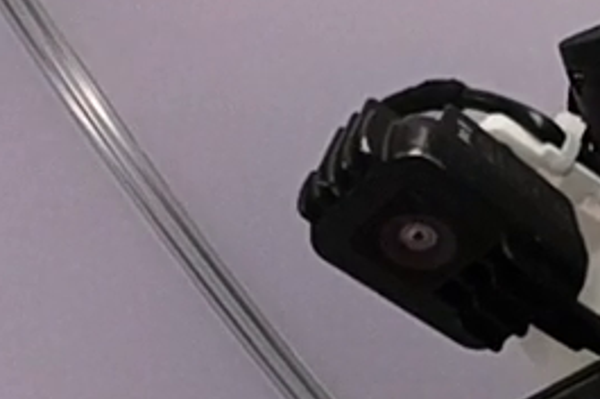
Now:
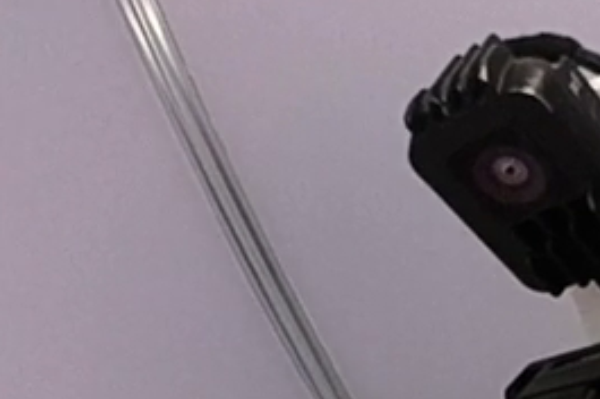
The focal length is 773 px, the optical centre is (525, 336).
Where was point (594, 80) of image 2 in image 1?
[485, 121]
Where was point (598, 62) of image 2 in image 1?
[487, 100]
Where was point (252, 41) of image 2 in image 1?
[196, 108]
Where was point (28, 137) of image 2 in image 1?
out of view
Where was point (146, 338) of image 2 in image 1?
out of view
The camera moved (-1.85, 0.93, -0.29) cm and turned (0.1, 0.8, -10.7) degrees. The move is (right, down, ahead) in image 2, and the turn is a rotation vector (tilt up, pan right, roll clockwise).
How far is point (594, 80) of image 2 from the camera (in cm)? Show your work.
Match in image 1: (485, 121)
Lens distortion: too large to triangulate
Estimated depth ≈ 15.6 cm
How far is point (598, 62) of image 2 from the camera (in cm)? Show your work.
Match in image 1: (487, 100)
Lens distortion: too large to triangulate
Estimated depth ≈ 15.9 cm
